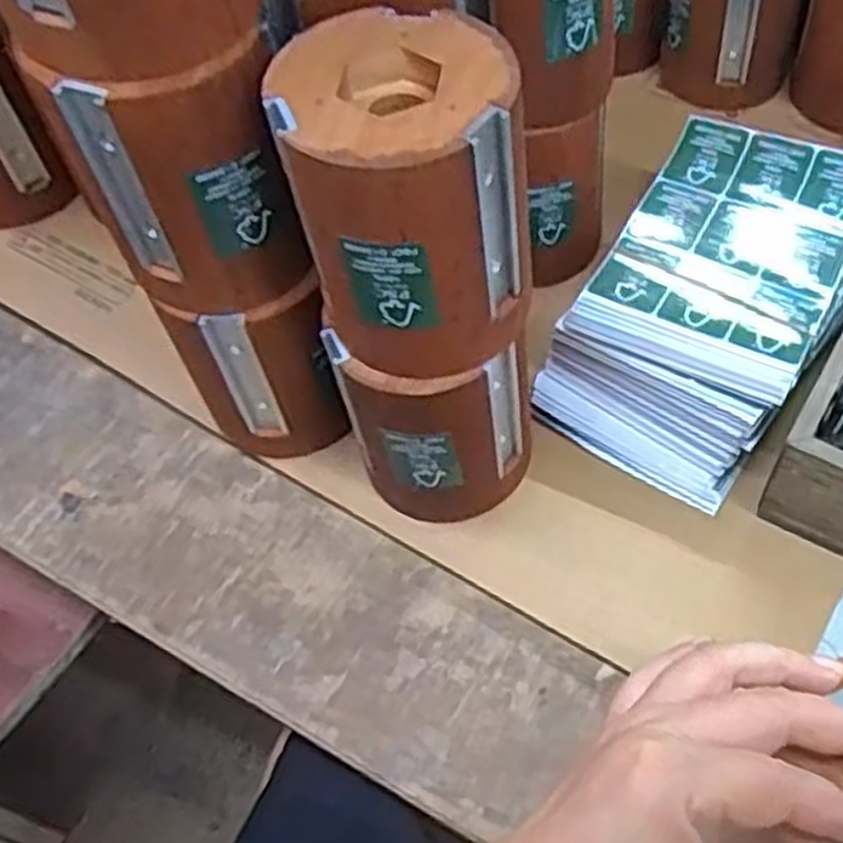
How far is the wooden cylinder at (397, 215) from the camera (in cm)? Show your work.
Edge pixels: (392, 9), (392, 376)
True span ~ 12.9 cm
Span in the image = 376 - 9 = 367 px
Focal length ~ 940 px
Depth = focal length * true span / span in the image = 940 * 12.9 / 367 = 33.0 cm
